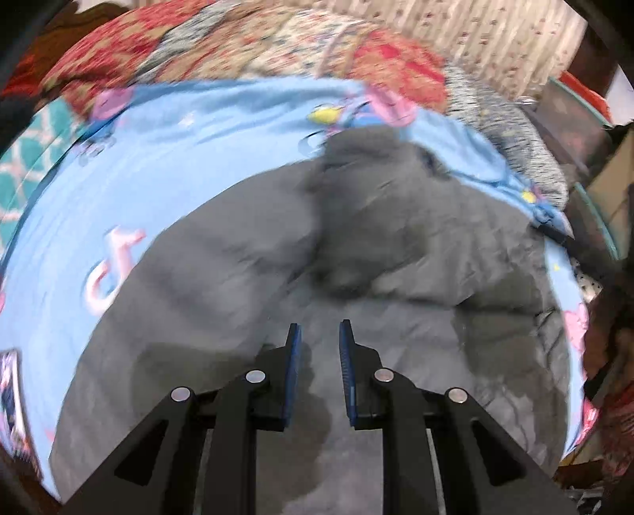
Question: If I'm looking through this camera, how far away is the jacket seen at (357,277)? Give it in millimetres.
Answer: about 191 mm

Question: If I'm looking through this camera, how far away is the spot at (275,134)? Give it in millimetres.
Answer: about 340 mm

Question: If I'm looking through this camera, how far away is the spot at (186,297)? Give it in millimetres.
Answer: about 150 mm

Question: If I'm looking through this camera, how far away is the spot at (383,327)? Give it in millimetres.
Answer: about 192 mm

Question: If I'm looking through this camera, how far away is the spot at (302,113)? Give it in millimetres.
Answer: about 346 mm

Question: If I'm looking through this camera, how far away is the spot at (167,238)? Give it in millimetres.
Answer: about 176 mm

